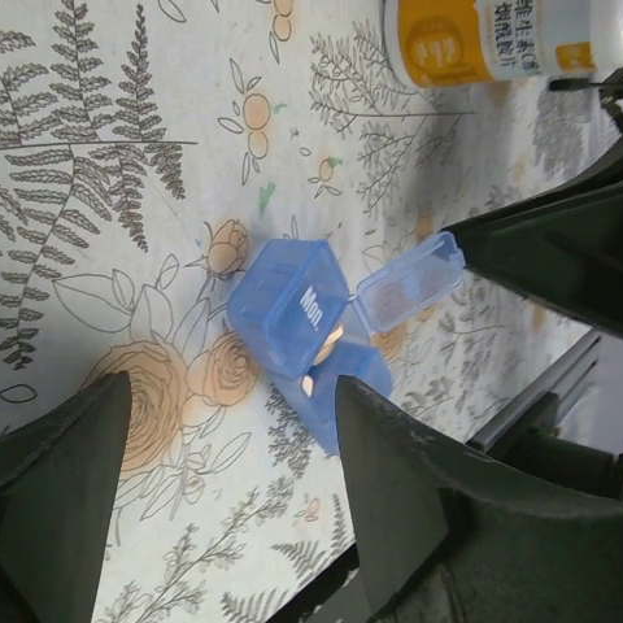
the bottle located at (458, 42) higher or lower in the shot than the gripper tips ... higher
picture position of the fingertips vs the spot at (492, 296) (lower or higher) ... lower
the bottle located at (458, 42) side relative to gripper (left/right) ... right
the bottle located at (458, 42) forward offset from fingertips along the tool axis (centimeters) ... 12.7
